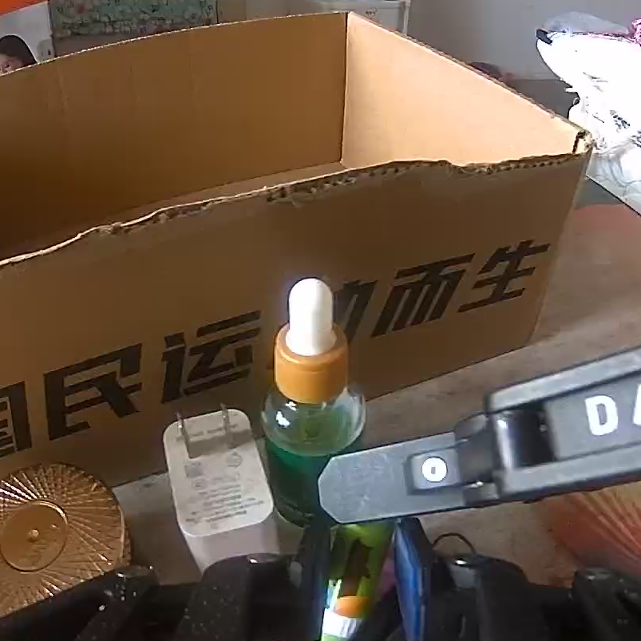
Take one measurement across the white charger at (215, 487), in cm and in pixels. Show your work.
Physical size ≈ 2.9 cm
Edges: (172, 497), (267, 476)
Apparent size = √((267 - 172)² + (497 - 476)²) = 97 px
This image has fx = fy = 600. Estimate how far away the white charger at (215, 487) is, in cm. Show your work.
Depth = focal length · physical size / apparent size = 600 · 2.9 / 97 = 17.9 cm
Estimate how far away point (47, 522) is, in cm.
16.1
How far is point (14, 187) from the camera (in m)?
0.307
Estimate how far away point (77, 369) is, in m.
0.171
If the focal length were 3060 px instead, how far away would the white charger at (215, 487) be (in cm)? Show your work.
Depth = focal length · physical size / apparent size = 3060 · 2.9 / 97 = 91.5 cm
